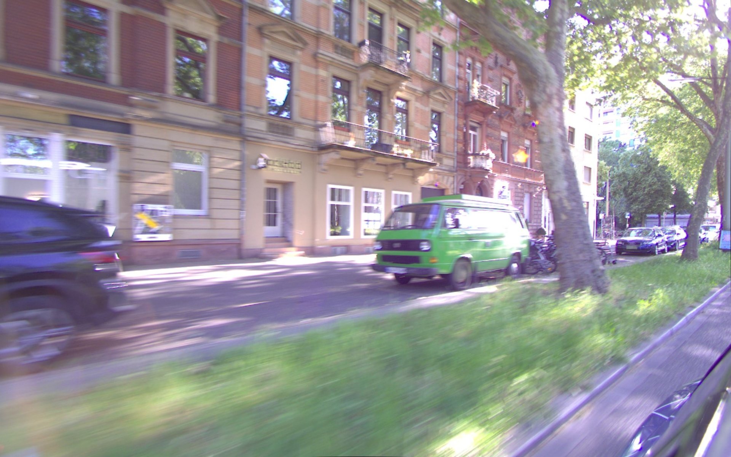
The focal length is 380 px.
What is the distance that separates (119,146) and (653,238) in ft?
75.6

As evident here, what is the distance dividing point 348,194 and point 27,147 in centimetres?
1065

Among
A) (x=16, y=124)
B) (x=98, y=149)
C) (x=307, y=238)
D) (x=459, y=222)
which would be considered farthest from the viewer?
(x=307, y=238)

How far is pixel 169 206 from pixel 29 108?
13.1ft

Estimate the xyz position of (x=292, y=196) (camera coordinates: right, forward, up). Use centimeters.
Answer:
(-266, 1475, 103)

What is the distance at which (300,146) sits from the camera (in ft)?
47.7

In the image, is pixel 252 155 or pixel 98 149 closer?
pixel 98 149

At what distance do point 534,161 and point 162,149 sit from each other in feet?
82.0

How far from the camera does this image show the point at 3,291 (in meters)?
3.55

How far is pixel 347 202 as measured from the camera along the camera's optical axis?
16236 millimetres

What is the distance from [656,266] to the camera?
468 inches

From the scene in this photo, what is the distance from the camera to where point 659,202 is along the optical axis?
56233 millimetres

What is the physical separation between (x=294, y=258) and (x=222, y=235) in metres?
2.55

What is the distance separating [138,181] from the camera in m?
11.0

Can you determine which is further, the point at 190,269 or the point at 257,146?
the point at 257,146

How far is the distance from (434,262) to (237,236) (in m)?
7.95

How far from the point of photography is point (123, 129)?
10.9 metres

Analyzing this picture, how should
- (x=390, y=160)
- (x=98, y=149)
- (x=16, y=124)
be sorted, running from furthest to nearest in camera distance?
(x=390, y=160) > (x=98, y=149) > (x=16, y=124)

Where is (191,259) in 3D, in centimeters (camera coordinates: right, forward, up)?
(-536, 1199, -108)

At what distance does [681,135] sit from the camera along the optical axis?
111 ft

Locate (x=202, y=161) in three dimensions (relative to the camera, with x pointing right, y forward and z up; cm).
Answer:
(-522, 1248, 199)

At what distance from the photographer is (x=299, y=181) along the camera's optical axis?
48.4 feet
